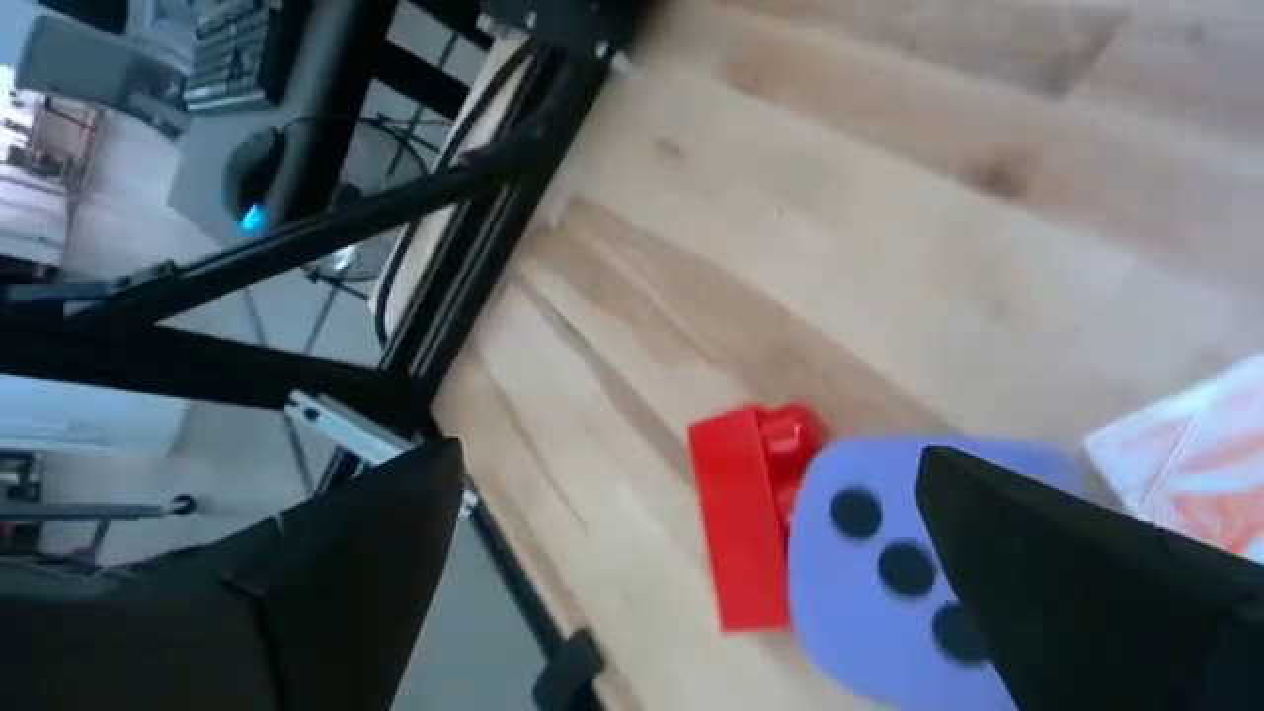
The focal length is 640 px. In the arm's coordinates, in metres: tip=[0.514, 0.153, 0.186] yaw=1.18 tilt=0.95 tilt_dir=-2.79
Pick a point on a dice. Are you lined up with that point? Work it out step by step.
Dice: pixel (899, 573)
Going straight down, the gripper lands at: (1011, 510)
Error right in the image ~ -0.013 m
Error up in the image ~ -0.021 m
Image right, in the arm's axes = (cos(yaw), sin(yaw)) = (cos(1.18), sin(1.18)) = (0.381, 0.925)
Image up, in the arm's axes = (-sin(yaw), cos(yaw)) = (-0.925, 0.381)
Move = error right * image right + error up * image up = -0.013 * (0.381, 0.925) + (-0.021) * (-0.925, 0.381) = (0.014, -0.020) m
Target = tip + move = (0.514, 0.153) + (0.014, -0.020) = (0.528, 0.133) m
Distance to move = sqrt(0.014**2 + (-0.020)**2) = 0.024 m
Lined up (within 0.02 m)? 0.024 >= 0.02, so no
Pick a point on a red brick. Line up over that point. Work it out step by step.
Red brick: pixel (751, 510)
Going straight down, the gripper lands at: (1011, 510)
Error right in the image ~ -0.094 m
Error up in the image ~ 0.001 m
Image right, in the arm's axes = (cos(yaw), sin(yaw)) = (cos(1.18), sin(1.18)) = (0.381, 0.925)
Image up, in the arm's axes = (-sin(yaw), cos(yaw)) = (-0.925, 0.381)
Move = error right * image right + error up * image up = -0.094 * (0.381, 0.925) + 0.001 * (-0.925, 0.381) = (-0.037, -0.087) m
Target = tip + move = (0.514, 0.153) + (-0.037, -0.087) = (0.477, 0.066) m
Distance to move = sqrt((-0.037)**2 + (-0.087)**2) = 0.095 m
Lined up to begin with (within 0.02 m)? 0.095 >= 0.02, so no
